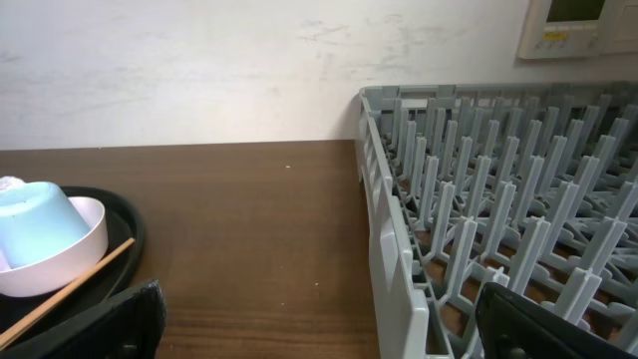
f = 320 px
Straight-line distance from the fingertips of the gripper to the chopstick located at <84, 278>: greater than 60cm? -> no
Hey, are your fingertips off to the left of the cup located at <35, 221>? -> no
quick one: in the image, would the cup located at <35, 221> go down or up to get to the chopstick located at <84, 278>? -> down
